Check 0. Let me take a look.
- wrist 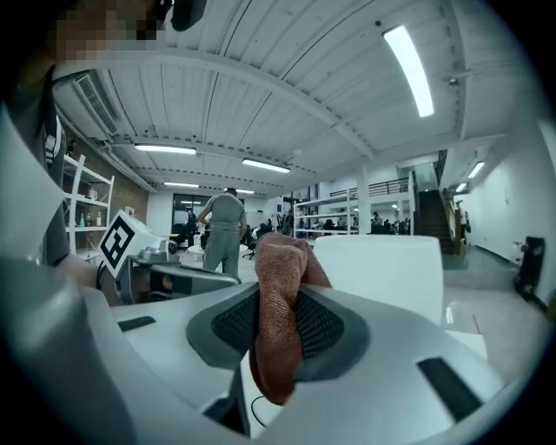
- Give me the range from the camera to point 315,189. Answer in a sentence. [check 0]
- I'd estimate 6.27 m.
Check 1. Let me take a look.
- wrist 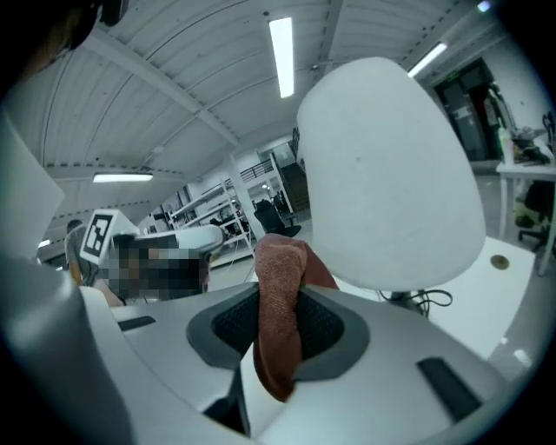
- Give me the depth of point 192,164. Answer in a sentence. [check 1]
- The camera is 3.02 m from point 192,164.
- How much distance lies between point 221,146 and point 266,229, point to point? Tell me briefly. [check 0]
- Straight line: 2.18 m.
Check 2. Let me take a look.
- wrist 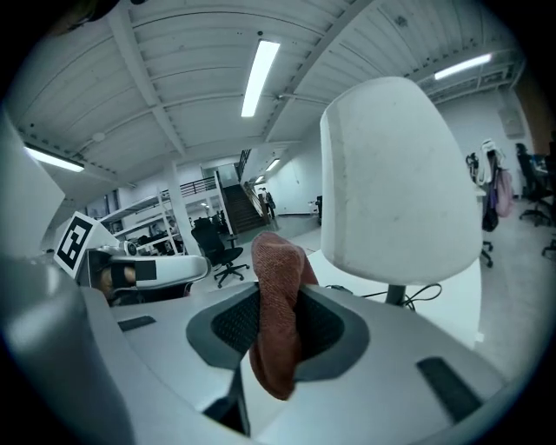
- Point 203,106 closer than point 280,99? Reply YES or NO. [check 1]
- YES.
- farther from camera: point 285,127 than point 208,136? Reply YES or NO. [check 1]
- YES.
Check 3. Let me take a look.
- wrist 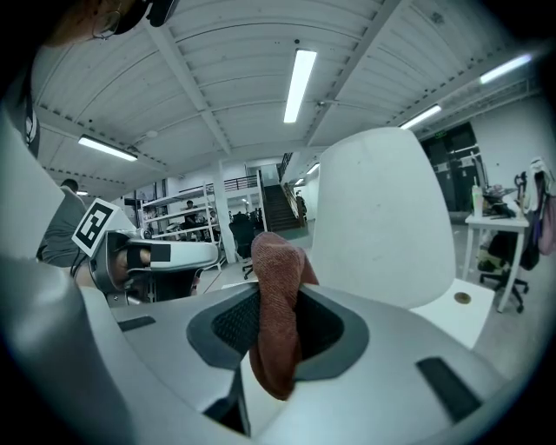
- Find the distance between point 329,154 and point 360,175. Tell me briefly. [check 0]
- Somewhere around 0.92 m.
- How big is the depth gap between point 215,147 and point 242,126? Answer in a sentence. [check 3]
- It's 0.49 m deeper.
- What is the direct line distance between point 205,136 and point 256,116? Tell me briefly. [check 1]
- Straight line: 1.14 m.
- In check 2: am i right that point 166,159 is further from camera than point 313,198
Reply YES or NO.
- NO.
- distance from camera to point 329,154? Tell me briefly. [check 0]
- 2.88 m or so.
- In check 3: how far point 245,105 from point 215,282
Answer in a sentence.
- The distance is about 3.08 m.
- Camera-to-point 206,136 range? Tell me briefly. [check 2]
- Roughly 2.35 m.
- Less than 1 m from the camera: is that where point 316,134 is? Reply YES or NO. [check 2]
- NO.
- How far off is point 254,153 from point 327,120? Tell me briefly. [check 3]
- About 1.88 m apart.
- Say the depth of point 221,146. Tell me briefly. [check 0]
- About 2.56 m.
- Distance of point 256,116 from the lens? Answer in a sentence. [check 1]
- Its depth is about 2.33 m.
